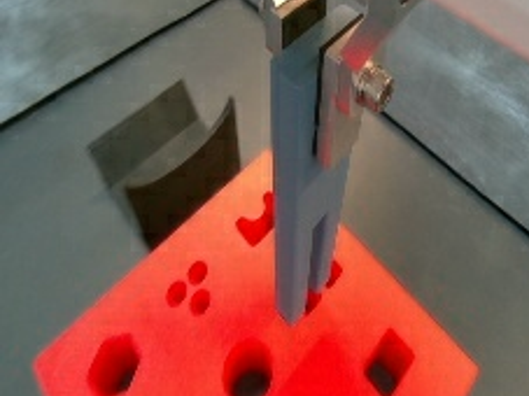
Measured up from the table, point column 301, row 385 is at 4.9 centimetres.
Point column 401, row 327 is 4.8 centimetres above the table.
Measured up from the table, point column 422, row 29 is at 6.5 centimetres.
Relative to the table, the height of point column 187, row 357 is 4.9 centimetres.
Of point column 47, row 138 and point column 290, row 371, point column 290, row 371 is higher.
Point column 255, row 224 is 4.3 centimetres above the table.
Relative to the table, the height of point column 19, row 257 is 0.0 centimetres.
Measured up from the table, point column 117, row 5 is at 3.8 centimetres.
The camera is 31.1 centimetres above the table.
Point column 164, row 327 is 4.9 centimetres above the table.
